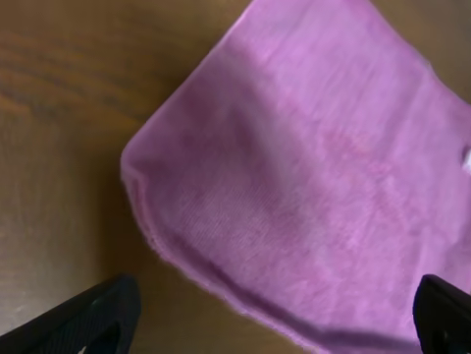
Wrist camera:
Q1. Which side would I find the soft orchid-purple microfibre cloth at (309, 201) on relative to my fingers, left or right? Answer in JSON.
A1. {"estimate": "right"}

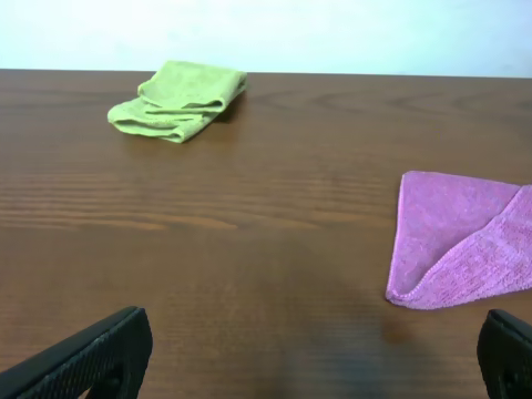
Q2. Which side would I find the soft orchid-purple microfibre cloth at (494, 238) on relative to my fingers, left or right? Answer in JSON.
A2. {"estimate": "right"}

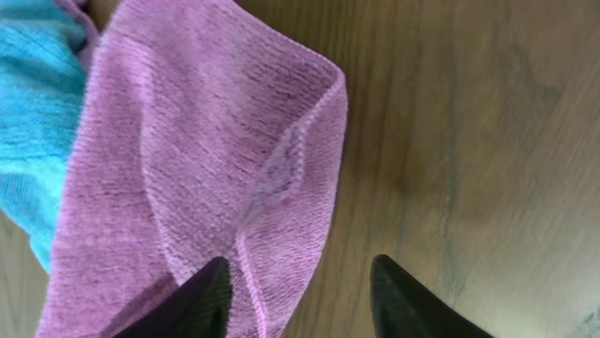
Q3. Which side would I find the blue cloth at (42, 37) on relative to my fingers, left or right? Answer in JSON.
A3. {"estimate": "left"}

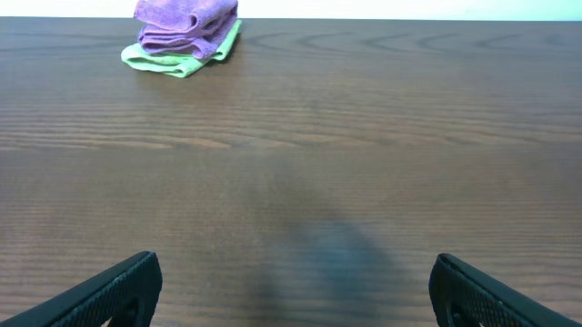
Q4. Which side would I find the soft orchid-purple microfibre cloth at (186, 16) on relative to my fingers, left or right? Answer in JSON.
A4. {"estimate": "left"}

